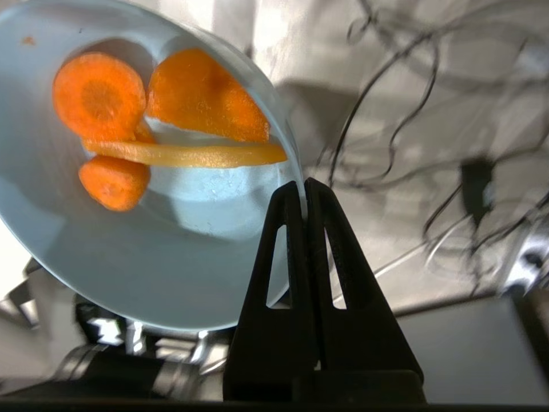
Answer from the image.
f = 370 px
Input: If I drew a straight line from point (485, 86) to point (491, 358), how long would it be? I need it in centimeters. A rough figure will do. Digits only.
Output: 64
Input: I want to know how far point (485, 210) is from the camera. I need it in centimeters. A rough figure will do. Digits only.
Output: 71
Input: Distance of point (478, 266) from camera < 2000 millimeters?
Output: Yes.
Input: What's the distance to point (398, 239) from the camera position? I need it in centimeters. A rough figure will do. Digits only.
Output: 79
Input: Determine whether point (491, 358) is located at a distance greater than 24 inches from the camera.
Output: Yes.
